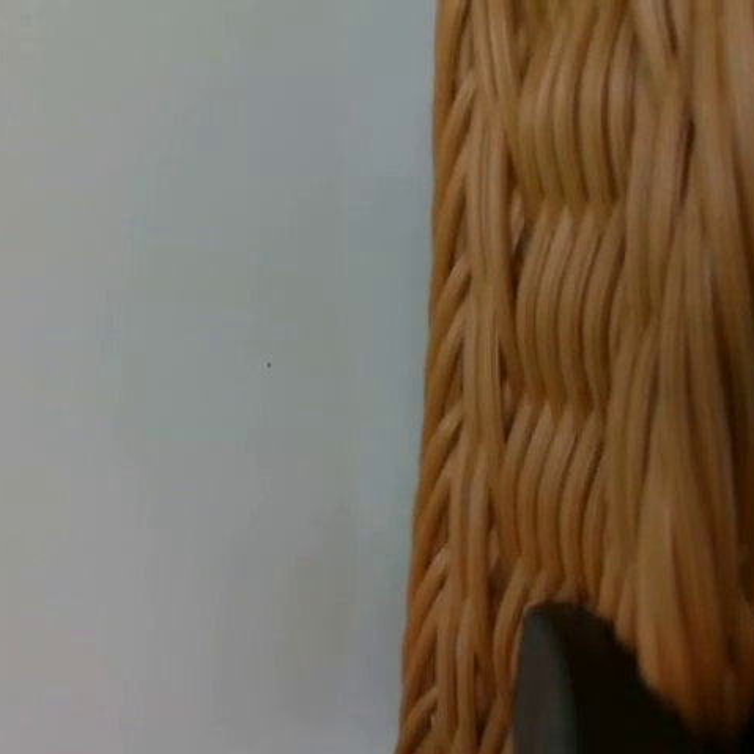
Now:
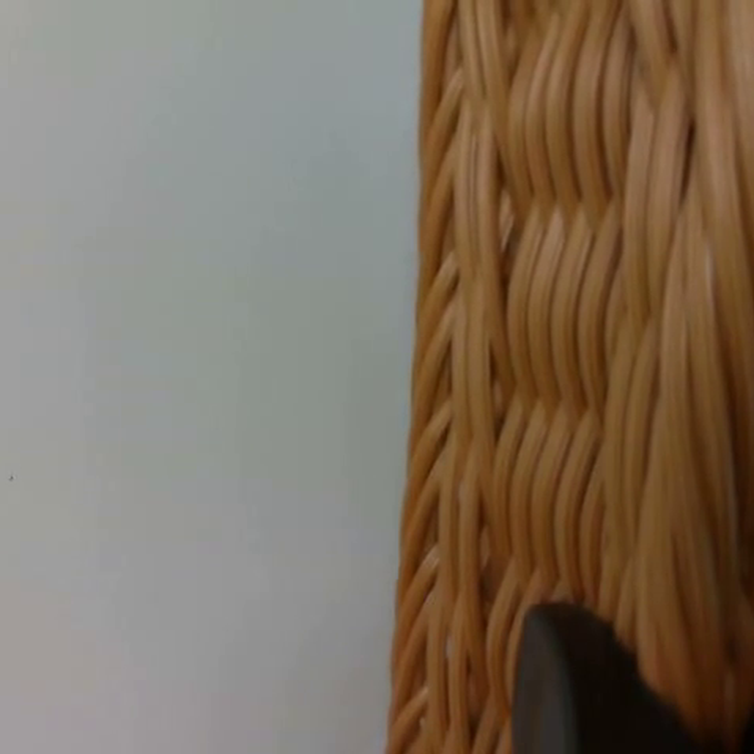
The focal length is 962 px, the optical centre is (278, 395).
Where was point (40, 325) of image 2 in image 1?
out of view
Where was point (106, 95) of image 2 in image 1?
out of view
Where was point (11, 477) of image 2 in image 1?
out of view
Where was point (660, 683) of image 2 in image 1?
on the gripper
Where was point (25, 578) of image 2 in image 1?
out of view
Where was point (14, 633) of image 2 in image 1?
out of view
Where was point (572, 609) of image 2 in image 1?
on the gripper
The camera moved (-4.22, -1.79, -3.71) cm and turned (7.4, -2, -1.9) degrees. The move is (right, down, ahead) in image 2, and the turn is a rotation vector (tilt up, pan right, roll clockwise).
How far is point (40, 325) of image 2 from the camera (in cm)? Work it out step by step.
In image 1: out of view, so can't triangulate
Depth: about 23.0 cm
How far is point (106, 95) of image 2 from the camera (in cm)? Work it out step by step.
In image 1: out of view, so can't triangulate
Depth: about 23.7 cm
